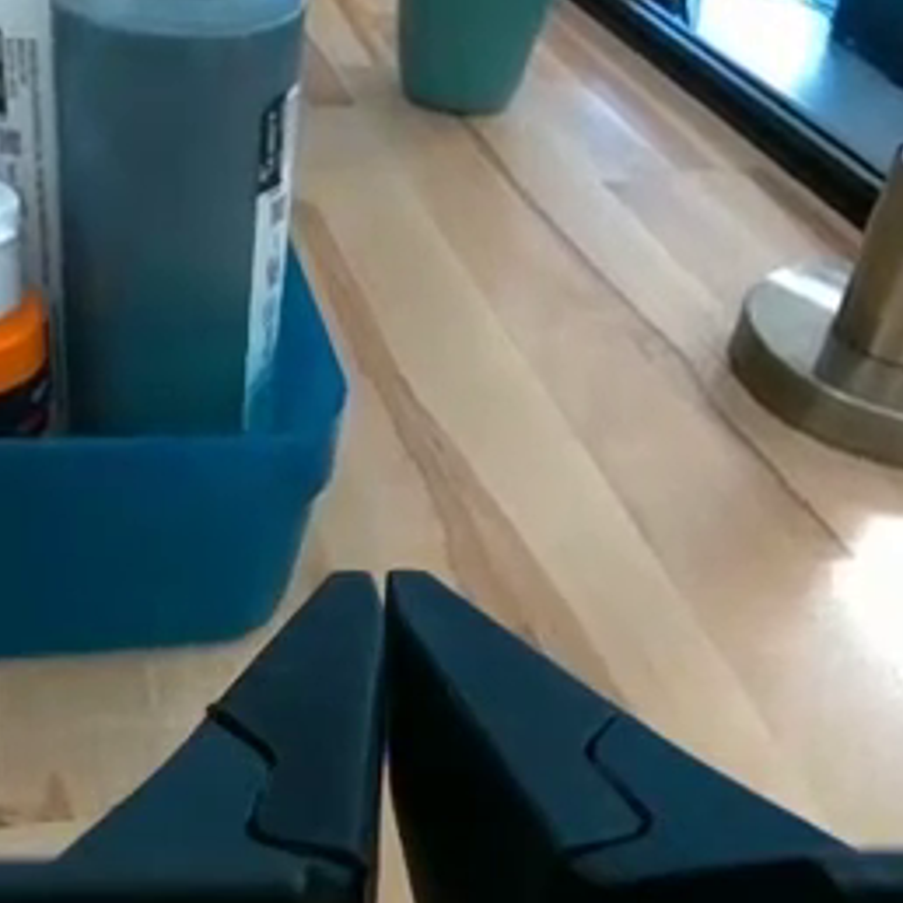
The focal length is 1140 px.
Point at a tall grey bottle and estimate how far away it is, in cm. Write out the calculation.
Location: (173, 19)
Opposite edges: (61, 126), (292, 126)
Size in the image = 292 - 61 = 231 px
Actual size: about 4.5 cm
Depth = focal length * actual size / size in the image = 1140 * 4.5 / 231 = 22.2 cm
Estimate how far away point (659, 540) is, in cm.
31.2
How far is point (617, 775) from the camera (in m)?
0.067
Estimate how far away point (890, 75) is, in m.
3.514
